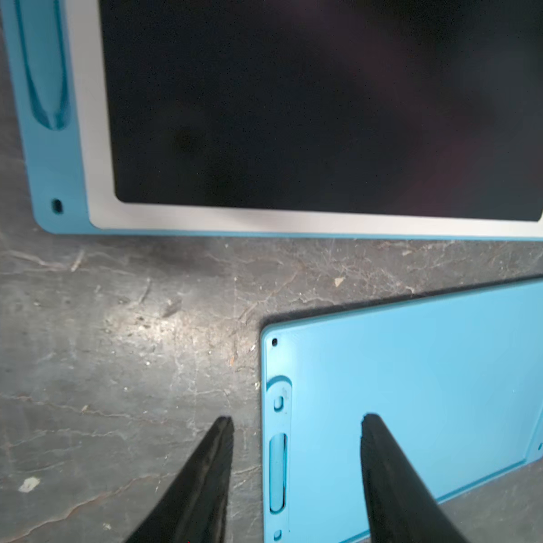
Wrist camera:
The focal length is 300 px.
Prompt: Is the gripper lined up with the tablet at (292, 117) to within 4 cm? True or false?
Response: False

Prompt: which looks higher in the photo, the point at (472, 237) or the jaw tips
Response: The point at (472, 237)

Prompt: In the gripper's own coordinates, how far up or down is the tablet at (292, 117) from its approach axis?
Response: Up: 8.2 cm

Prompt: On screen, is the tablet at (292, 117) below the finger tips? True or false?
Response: False

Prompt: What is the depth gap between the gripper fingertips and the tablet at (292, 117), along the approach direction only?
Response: Roughly 7.3 cm

